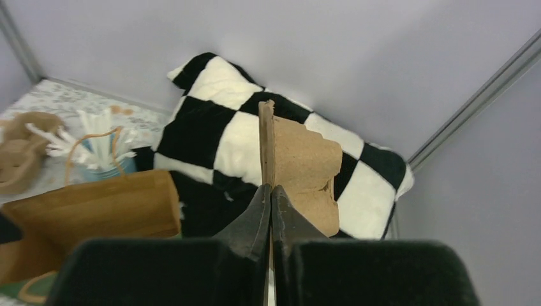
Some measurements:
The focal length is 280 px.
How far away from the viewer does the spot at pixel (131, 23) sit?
26.7 in
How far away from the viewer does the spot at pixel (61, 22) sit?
27.7 in
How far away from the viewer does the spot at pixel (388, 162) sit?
26.5 in
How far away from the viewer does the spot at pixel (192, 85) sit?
26.2 in
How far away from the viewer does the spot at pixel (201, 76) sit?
26.0 in
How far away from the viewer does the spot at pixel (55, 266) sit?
17.7 in
